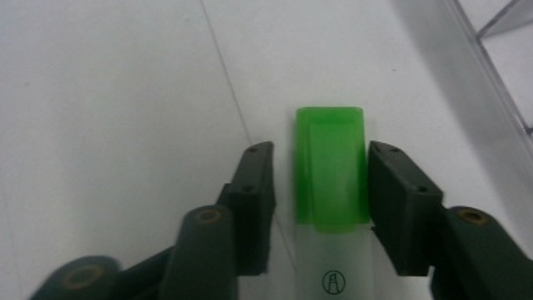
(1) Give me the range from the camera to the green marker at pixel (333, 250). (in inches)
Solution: approx. 3.7 inches
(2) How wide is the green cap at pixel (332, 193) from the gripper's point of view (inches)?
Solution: approx. 0.9 inches
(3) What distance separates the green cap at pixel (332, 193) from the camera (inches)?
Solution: approx. 3.8 inches
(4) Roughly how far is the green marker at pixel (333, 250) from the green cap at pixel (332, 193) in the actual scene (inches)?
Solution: approx. 0.7 inches
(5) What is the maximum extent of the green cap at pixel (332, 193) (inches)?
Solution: approx. 1.6 inches
